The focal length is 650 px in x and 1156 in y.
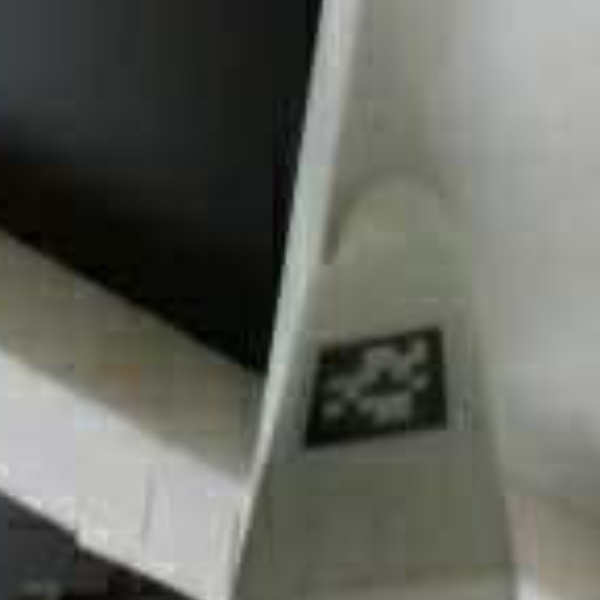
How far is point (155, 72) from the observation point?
6.32 inches

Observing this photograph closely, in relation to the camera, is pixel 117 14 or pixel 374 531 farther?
pixel 117 14

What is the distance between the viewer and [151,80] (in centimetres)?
16.1

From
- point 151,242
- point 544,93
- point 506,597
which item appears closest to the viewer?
point 506,597

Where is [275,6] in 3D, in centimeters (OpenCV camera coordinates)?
(-0.6, -3.9, 15.3)

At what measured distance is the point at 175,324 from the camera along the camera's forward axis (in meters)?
0.174

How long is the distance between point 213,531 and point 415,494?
0.081 m

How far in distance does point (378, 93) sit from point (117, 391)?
2.82 inches

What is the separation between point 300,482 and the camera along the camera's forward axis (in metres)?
0.087

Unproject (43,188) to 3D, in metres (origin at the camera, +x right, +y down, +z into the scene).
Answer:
(-0.065, -0.016, 0.171)

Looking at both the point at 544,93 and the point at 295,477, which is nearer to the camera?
the point at 295,477

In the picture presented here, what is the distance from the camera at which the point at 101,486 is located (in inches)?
6.01

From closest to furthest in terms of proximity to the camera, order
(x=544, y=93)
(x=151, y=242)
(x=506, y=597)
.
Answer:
(x=506, y=597), (x=544, y=93), (x=151, y=242)

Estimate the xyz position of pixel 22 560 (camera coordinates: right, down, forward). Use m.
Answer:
(-0.080, 0.042, 0.197)

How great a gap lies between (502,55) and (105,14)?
93 millimetres

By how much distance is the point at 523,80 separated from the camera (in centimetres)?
14.5

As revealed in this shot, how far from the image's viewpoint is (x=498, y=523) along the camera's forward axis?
0.243 ft

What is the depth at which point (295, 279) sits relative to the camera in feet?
0.441

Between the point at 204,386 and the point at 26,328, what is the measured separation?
41 mm

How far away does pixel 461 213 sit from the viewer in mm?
153

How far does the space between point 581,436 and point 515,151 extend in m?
0.045

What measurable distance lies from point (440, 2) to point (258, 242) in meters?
0.055

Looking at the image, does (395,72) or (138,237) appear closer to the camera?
(395,72)
